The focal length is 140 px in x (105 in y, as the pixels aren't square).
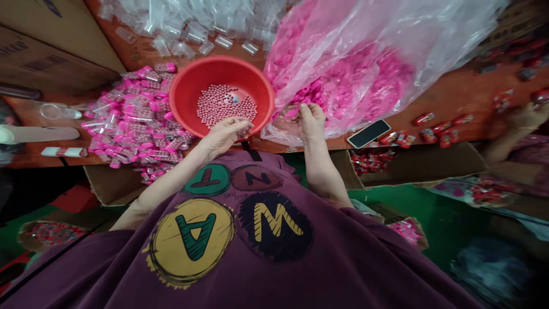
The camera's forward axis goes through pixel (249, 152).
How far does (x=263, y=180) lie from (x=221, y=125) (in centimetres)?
18.4

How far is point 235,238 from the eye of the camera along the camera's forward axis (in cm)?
12.7

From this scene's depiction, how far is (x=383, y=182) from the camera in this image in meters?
1.05

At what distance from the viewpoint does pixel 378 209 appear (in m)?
1.62

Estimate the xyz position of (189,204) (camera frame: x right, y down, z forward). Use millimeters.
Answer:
(-74, 85, 167)

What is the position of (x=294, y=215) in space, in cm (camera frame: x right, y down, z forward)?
(5.9, 10.9, 17.5)

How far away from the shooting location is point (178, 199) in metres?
0.17

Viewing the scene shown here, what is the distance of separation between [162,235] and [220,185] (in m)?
0.10

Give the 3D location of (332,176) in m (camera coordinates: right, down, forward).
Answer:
(0.201, 0.078, 0.328)

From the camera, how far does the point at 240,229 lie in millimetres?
137

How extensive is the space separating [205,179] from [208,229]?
90 mm

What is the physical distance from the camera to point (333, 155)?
2.438 ft

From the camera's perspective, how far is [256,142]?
57.3 cm

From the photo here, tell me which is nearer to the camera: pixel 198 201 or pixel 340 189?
pixel 198 201

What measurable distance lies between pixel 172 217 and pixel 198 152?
0.17 m

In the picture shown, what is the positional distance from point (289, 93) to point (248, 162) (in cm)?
33.8

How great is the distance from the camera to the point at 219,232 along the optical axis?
0.14 metres

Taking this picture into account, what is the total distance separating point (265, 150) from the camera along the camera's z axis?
0.59m

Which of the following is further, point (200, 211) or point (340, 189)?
point (340, 189)

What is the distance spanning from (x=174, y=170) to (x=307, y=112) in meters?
0.35
